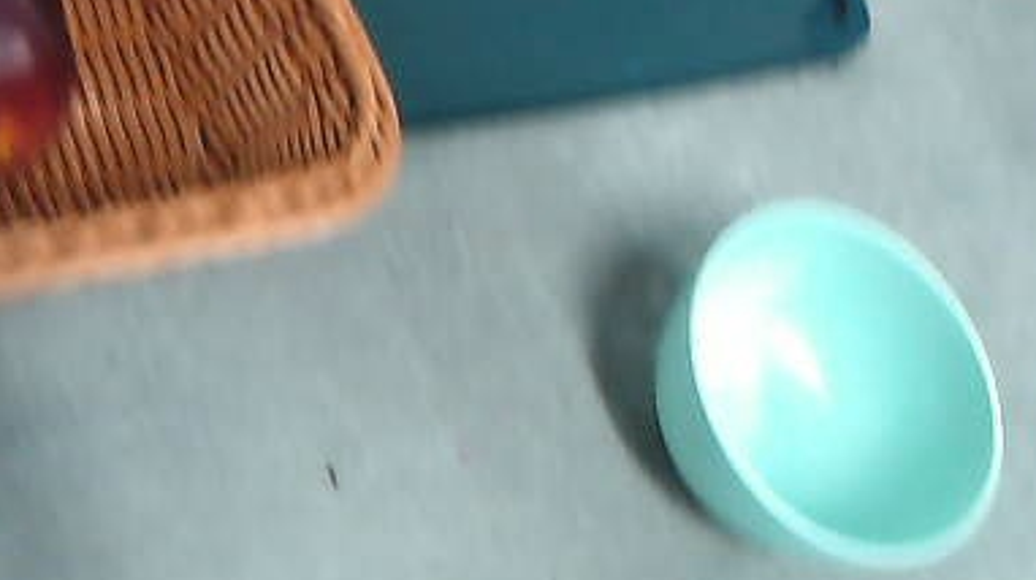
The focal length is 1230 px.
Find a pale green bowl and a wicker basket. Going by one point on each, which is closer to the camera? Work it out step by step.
Pale green bowl: at (828, 402), depth ≈ 45.7 cm
Wicker basket: at (231, 126), depth ≈ 36.3 cm
Compare the depths: 36.3 < 45.7
Closer: wicker basket
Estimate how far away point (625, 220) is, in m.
0.445
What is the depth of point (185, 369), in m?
0.352
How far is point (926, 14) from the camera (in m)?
0.563
